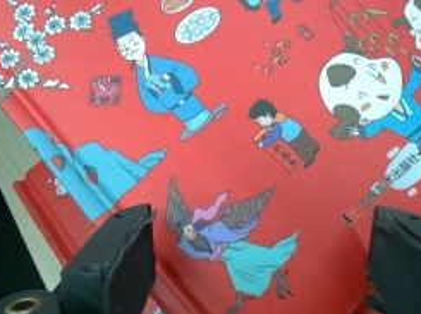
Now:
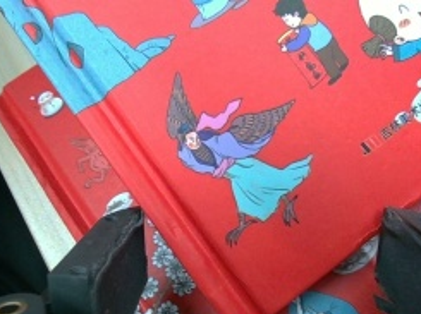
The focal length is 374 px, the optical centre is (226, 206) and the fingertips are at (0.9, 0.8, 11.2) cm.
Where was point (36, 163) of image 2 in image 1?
[53, 237]
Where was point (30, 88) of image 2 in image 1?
[47, 172]
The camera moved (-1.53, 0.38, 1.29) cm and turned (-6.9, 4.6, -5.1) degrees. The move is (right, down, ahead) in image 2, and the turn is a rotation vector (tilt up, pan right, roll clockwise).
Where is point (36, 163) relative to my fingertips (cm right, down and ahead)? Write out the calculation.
Same point in image 1: (53, 237)
Lens distortion: small
Corrected for the turn = (53, 237) rotated by (6.9, -4.6, 5.1) degrees = (15, 175)
Disparity in x = 15 − 36 = -21 px
Pixels from centre = 15 − 226 = -211 px
Depth = (focal length × move right − pixels from centre × move ahead) ÷ disparity = (374 × (-1.53) − (-211) × 1.29) ÷ (-21) = (-572.22 − (-272.19)) ÷ (-21) = -300.03 ÷ (-21) = 14.3 cm
Right of the camera = (x − centre x) × depth ÷ focal length = (36 − 226) × 14.3 ÷ 374 = -7.3 cm
Down from the camera = (y − centre y) × depth ÷ focal length = (163 − 206) × 14.3 ÷ 374 = -1.6 cm
From the fingertips = (right, down, depth) − fingertips = (-7.3, -1.6, 14.3) − (0.9, 0.8, 11.2) = (-8.2, -2.4, 3.1) cm
Between the fingers? no
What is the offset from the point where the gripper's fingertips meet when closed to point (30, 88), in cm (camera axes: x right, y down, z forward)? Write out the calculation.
Same point in image 1: (47, 172)
Lens distortion: small
Corrected for the turn = (47, 172) rotated by (6.9, -4.6, 5.1) degrees = (10, 105)
Disparity in x = 10 − 30 = -20 px
Pixels from centre = 10 − 226 = -216 px
Depth = (focal length × move right − pixels from centre × move ahead) ÷ disparity = (374 × (-1.53) − (-216) × 1.29) ÷ (-20) = (-572.22 − (-278.64)) ÷ (-20) = -293.58 ÷ (-20) = 14.7 cm
Right of the camera = (x − centre x) × depth ÷ focal length = (30 − 226) × 14.7 ÷ 374 = -7.7 cm
Down from the camera = (y − centre y) × depth ÷ focal length = (88 − 206) × 14.7 ÷ 374 = -4.6 cm
From the fingertips = (right, down, depth) − fingertips = (-7.7, -4.6, 14.7) − (0.9, 0.8, 11.2) = (-8.6, -5.4, 3.5) cm
Between the fingers? no
